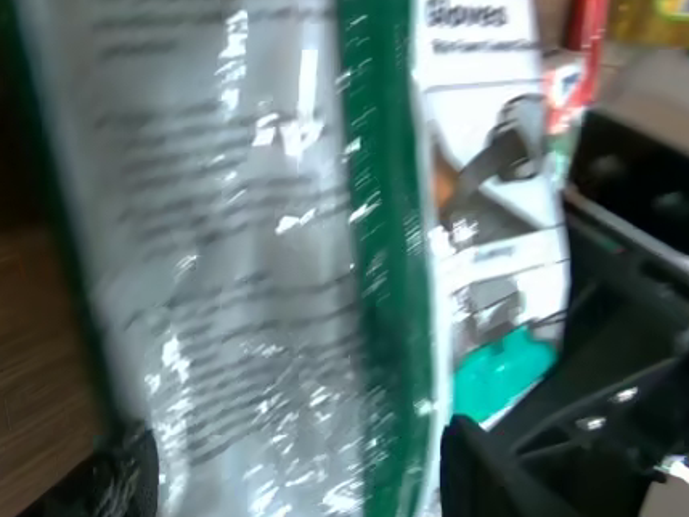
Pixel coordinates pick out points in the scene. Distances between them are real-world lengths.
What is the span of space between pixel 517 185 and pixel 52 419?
13.7cm

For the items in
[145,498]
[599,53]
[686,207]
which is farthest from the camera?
[599,53]

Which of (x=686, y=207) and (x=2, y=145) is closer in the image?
(x=2, y=145)

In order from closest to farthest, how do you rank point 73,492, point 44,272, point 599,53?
point 73,492
point 44,272
point 599,53

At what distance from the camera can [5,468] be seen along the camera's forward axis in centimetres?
12.4

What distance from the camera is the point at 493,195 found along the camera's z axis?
134 mm

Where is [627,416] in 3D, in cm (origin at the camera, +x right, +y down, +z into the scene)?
(9.6, 5.4, 18.6)

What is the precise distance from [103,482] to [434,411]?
79 mm

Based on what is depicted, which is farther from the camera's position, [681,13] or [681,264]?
[681,13]

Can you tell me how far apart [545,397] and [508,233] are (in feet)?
0.163

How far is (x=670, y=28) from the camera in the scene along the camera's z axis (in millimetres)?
411

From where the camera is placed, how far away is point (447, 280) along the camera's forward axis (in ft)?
0.414

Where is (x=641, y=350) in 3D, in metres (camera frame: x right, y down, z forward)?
(0.083, 0.026, 0.154)

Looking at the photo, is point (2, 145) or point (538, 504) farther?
point (2, 145)

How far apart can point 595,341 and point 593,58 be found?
29.3cm

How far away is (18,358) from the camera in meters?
0.117

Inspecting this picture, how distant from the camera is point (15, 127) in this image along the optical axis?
100 millimetres

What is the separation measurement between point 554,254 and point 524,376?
0.035m

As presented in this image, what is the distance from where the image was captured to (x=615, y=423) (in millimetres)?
186

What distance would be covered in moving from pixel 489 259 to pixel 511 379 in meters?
0.037

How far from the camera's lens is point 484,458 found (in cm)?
7.7

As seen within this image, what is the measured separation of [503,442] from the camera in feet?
0.488

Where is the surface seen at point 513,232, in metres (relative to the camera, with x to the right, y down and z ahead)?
(0.043, -0.007, 0.140)
